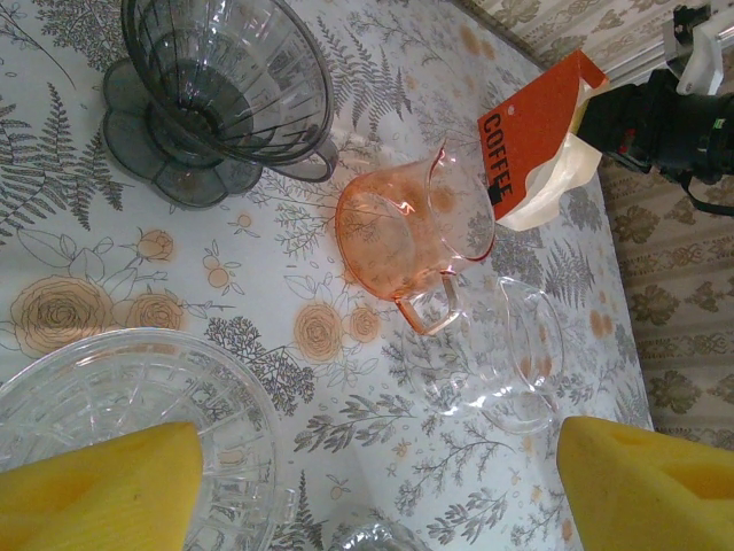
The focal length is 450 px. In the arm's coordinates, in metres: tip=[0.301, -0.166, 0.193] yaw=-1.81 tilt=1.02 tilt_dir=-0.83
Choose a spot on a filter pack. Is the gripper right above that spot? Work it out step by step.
Filter pack: at (530, 136)
Spot straight below the gripper: (136, 437)
Offset right in the picture ≈ 0.307 m
Offset up in the picture ≈ 0.282 m
Picture right, in the arm's axes = (cos(yaw), sin(yaw)) = (cos(-1.81), sin(-1.81)) = (-0.237, -0.972)
Picture up, in the arm's axes = (-sin(yaw), cos(yaw)) = (0.972, -0.237)
Move = offset right · picture right + offset up · picture up = 0.307 · (-0.237, -0.972) + 0.282 · (0.972, -0.237) = (0.201, -0.365) m
Target = tip + move = (0.301, -0.166) + (0.201, -0.365) = (0.502, -0.531) m
Length of the move = √(0.201² + (-0.365)²) = 0.417 m
Lined up (within 0.02 m)? 0.417 ≥ 0.02, so no
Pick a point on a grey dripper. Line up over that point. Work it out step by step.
Grey dripper: at (218, 80)
Spot straight below the gripper: (136, 437)
Offset right in the picture ≈ 0.002 m
Offset up in the picture ≈ 0.189 m
Picture right, in the arm's axes = (cos(yaw), sin(yaw)) = (cos(-1.81), sin(-1.81)) = (-0.237, -0.972)
Picture up, in the arm's axes = (-sin(yaw), cos(yaw)) = (0.972, -0.237)
Move = offset right · picture right + offset up · picture up = 0.002 · (-0.237, -0.972) + 0.189 · (0.972, -0.237) = (0.183, -0.047) m
Target = tip + move = (0.301, -0.166) + (0.183, -0.047) = (0.484, -0.213) m
Length of the move = √(0.183² + (-0.047)²) = 0.189 m
Lined up to begin with (within 0.02 m)? 0.189 ≥ 0.02, so no
